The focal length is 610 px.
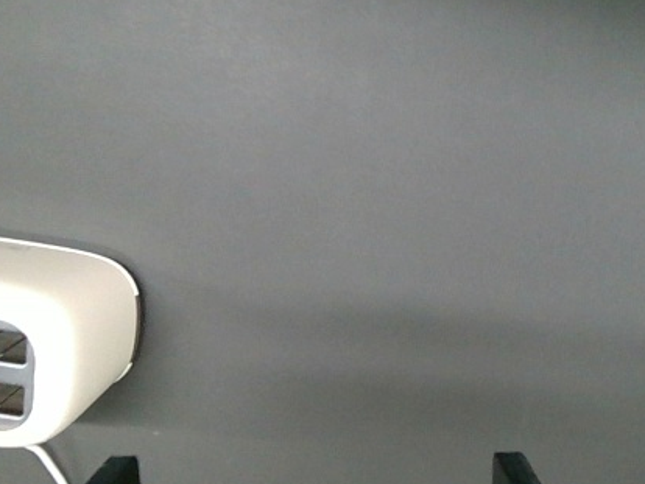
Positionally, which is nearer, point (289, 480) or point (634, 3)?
point (634, 3)

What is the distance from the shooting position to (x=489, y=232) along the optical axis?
1.922ft

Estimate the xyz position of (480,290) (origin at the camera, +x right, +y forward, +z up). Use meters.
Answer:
(0.158, 0.594, -0.048)

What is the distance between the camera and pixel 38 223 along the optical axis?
59.9 cm

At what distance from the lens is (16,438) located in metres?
0.461

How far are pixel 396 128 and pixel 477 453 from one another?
1.137 ft

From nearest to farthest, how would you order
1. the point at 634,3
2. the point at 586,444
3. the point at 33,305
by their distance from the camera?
the point at 33,305 → the point at 634,3 → the point at 586,444

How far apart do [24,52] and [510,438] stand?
0.608 meters

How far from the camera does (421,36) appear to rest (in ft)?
1.844

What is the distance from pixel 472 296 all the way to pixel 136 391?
1.166 ft

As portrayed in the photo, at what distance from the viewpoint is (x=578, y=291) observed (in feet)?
1.938

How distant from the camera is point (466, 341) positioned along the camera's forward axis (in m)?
0.602

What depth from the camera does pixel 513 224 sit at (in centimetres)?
58.4

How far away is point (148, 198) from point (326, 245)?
0.177 m

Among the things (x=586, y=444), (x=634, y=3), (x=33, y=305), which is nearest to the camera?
(x=33, y=305)

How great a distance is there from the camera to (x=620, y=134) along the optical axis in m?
0.567

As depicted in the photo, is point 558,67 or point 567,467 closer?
point 558,67

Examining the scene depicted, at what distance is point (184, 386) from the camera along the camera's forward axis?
2.033 ft

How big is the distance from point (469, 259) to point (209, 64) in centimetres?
30.9

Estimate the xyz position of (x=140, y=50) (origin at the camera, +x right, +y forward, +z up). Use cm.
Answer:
(-16.7, 57.3, 17.7)

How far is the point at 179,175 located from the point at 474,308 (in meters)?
0.317

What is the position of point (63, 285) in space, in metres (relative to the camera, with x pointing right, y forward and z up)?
(-0.204, 0.486, -0.035)

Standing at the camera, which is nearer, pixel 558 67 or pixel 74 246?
pixel 558 67
